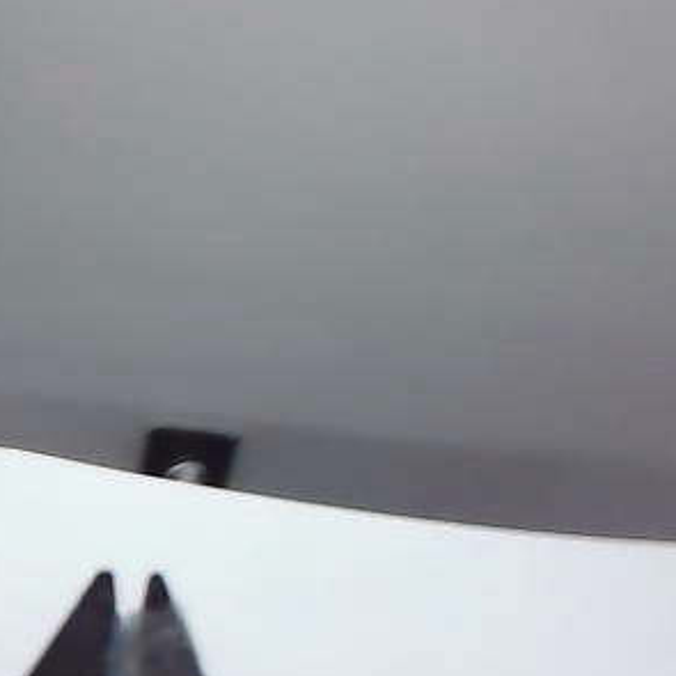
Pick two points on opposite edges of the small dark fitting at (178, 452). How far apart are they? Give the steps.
Real size ≈ 9.3 cm
Opposite edges: (142, 446), (232, 462)
Size in pixels = sqrt((232 - 142)^2 + (462 - 446)^2) = 91 px
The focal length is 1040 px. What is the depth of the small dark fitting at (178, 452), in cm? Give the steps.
Distance from the camera = focal length * real size / size in pixels = 1040 * 9.3 / 91 = 106.3 cm
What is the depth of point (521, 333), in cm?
97.2
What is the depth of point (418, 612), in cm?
53.2
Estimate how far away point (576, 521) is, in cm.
111.1
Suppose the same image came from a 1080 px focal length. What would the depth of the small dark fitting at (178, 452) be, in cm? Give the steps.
Distance from the camera = focal length * real size / size in pixels = 1080 * 9.3 / 91 = 110.4 cm
